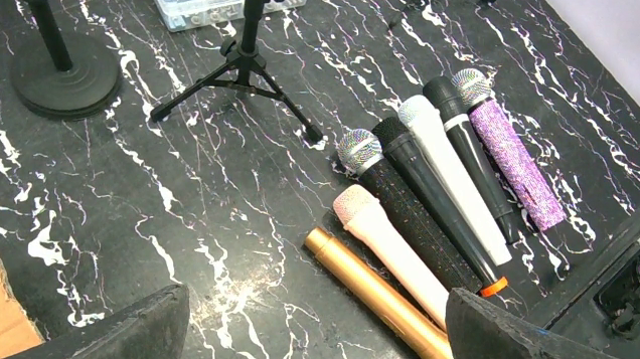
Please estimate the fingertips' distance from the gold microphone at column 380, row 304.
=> 31.9 cm
